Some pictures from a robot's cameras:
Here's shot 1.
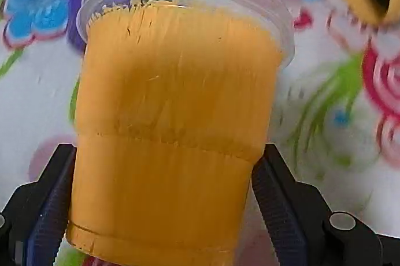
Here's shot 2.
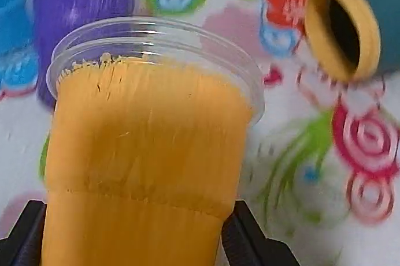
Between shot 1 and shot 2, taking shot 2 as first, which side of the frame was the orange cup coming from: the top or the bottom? The bottom
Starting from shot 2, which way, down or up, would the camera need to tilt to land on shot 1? Down
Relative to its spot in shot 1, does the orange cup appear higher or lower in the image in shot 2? Lower
